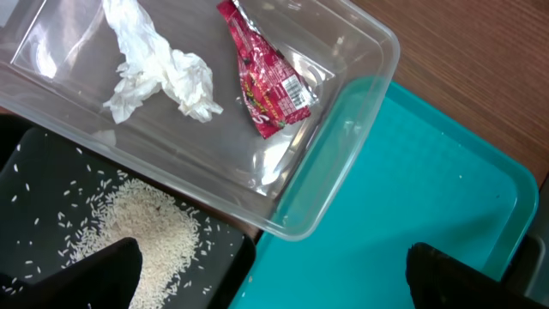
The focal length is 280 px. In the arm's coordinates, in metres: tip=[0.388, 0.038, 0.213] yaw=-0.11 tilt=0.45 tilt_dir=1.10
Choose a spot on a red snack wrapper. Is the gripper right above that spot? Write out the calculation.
Red snack wrapper: at (279, 97)
Where the gripper would land: (240, 177)
Error right in the picture ≈ 0.037 m
Error up in the picture ≈ 0.086 m
Picture right, in the arm's axes = (cos(yaw), sin(yaw)) = (cos(-0.11), sin(-0.11)) = (0.994, -0.110)
Picture up, in the arm's axes = (-sin(yaw), cos(yaw)) = (0.110, 0.994)
Move = error right · picture right + error up · picture up = 0.037 · (0.994, -0.110) + 0.086 · (0.110, 0.994) = (0.046, 0.081) m
Target = tip + move = (0.388, 0.038) + (0.046, 0.081) = (0.434, 0.119) m
Length of the move = √(0.046² + 0.081²) = 0.093 m
Lined up (within 0.02 m)? 0.093 ≥ 0.02, so no
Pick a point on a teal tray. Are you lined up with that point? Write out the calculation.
Teal tray: at (435, 190)
Where the gripper would land: (240, 177)
Error right in the picture ≈ 0.245 m
Error up in the picture ≈ -0.017 m
Picture right, in the arm's axes = (cos(yaw), sin(yaw)) = (cos(-0.11), sin(-0.11)) = (0.994, -0.110)
Picture up, in the arm's axes = (-sin(yaw), cos(yaw)) = (0.110, 0.994)
Move = error right · picture right + error up · picture up = 0.245 · (0.994, -0.110) + (-0.017) · (0.110, 0.994) = (0.242, -0.044) m
Target = tip + move = (0.388, 0.038) + (0.242, -0.044) = (0.630, -0.006) m
Length of the move = √(0.242² + (-0.044)²) = 0.246 m
Lined up (within 0.02 m)? 0.246 ≥ 0.02, so no
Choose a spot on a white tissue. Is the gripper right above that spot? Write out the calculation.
White tissue: at (157, 69)
Where the gripper would land: (240, 177)
Error right in the picture ≈ -0.076 m
Error up in the picture ≈ 0.102 m
Picture right, in the arm's axes = (cos(yaw), sin(yaw)) = (cos(-0.11), sin(-0.11)) = (0.994, -0.110)
Picture up, in the arm's axes = (-sin(yaw), cos(yaw)) = (0.110, 0.994)
Move = error right · picture right + error up · picture up = -0.076 · (0.994, -0.110) + 0.102 · (0.110, 0.994) = (-0.064, 0.110) m
Target = tip + move = (0.388, 0.038) + (-0.064, 0.110) = (0.324, 0.148) m
Length of the move = √((-0.064)² + 0.110²) = 0.127 m
Lined up (within 0.02 m)? 0.127 ≥ 0.02, so no
